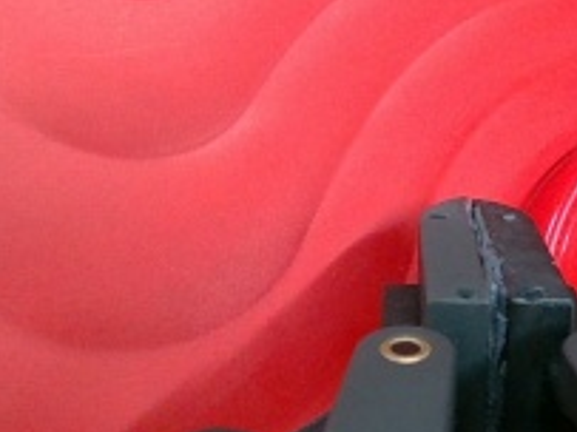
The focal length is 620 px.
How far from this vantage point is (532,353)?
3.04 inches

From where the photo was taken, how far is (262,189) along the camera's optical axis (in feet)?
0.461

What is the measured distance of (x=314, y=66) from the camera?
0.455 ft

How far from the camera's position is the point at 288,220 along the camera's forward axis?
0.138m

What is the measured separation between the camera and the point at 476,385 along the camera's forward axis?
0.256 feet

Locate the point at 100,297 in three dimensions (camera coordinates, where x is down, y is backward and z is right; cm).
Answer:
(1.4, -11.3, -3.1)

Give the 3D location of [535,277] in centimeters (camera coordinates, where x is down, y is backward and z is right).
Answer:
(0.9, -8.2, 3.5)

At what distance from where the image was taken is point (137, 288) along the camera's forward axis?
0.378ft

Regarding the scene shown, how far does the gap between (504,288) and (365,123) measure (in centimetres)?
6.6

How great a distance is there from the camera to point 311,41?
13.9 centimetres

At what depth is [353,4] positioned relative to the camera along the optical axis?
0.457 feet

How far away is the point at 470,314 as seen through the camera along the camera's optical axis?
77mm

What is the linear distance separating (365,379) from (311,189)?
2.83 inches

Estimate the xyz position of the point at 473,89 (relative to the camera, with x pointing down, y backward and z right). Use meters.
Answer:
(-0.031, -0.146, 0.045)
